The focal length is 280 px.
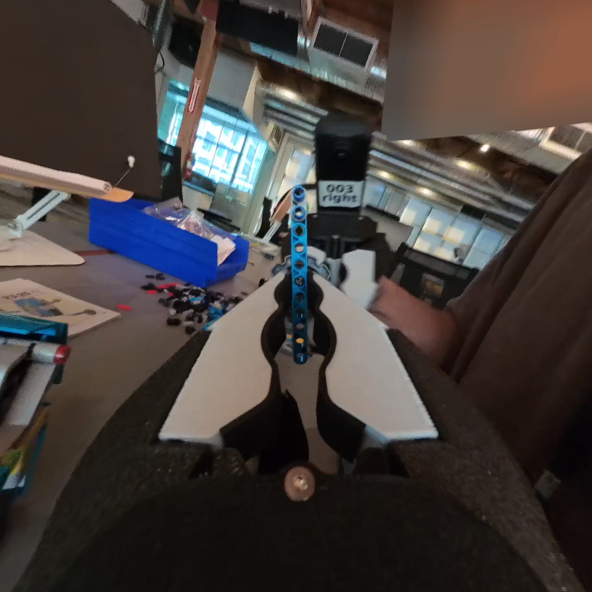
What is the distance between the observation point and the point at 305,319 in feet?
0.435

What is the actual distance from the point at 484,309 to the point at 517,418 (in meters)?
0.138

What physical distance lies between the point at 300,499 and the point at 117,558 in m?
0.029

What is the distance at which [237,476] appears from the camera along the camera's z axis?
5.2 centimetres

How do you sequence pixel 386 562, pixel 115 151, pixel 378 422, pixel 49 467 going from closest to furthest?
pixel 386 562 < pixel 378 422 < pixel 49 467 < pixel 115 151

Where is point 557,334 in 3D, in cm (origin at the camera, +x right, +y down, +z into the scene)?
(20.2, 3.0, 21.2)

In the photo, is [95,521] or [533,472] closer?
[95,521]

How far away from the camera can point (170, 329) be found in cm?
39.3

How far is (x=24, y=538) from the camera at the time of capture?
14.6cm

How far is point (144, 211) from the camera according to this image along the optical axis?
654mm

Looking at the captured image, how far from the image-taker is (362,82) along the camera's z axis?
10.722 ft

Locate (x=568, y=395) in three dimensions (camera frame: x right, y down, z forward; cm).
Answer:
(18.3, 6.7, 18.4)

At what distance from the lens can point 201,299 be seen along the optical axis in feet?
1.688

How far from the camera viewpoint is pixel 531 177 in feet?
15.047

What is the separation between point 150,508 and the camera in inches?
1.90

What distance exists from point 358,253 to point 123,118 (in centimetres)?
49.5

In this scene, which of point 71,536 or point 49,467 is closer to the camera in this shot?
point 71,536

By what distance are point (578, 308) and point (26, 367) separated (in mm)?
332

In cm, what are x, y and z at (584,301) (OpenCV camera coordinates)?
(21.4, 0.4, 20.4)

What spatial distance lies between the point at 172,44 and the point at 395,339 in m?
6.606

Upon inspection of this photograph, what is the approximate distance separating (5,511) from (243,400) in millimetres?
162

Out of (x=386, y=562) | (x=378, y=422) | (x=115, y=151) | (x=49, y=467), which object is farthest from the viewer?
(x=115, y=151)

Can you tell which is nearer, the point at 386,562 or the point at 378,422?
the point at 386,562
